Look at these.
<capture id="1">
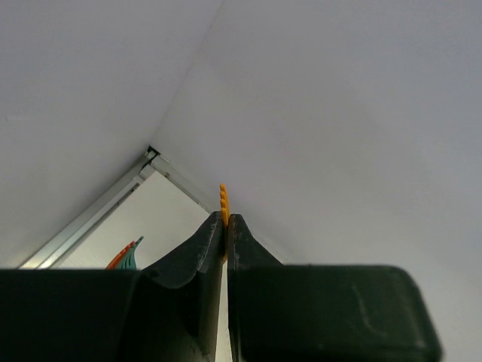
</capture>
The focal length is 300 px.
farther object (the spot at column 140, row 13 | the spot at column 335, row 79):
The spot at column 335, row 79.
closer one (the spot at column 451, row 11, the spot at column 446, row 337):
The spot at column 451, row 11.
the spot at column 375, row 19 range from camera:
25.3 cm.
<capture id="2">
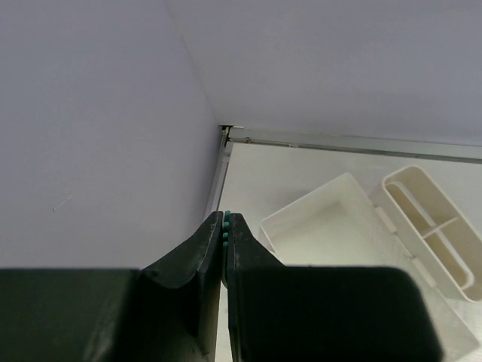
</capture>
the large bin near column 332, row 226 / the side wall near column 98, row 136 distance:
31.4 cm.
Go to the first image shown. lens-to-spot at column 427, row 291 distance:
44.0 cm.
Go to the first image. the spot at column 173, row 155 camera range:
49.3 cm.
